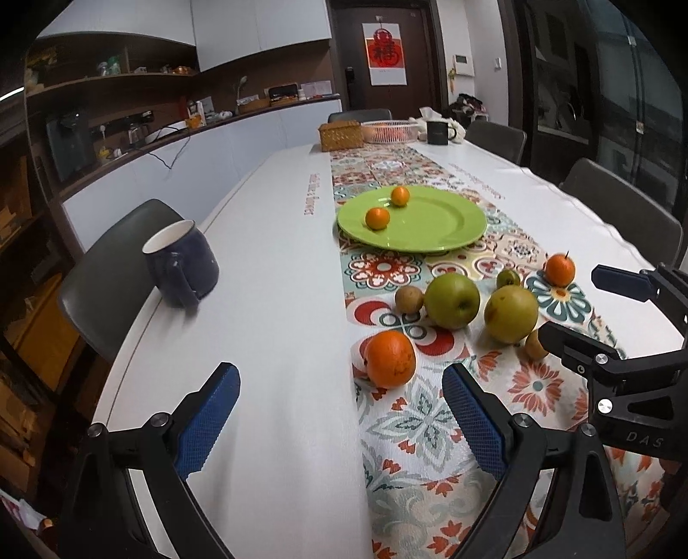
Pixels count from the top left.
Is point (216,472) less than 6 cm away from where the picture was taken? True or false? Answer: False.
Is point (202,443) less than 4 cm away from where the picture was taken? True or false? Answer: False.
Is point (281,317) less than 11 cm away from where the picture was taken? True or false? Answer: False.
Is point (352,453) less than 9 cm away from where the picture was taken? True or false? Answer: False.
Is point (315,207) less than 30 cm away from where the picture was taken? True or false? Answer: False.
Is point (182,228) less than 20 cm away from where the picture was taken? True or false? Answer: False.
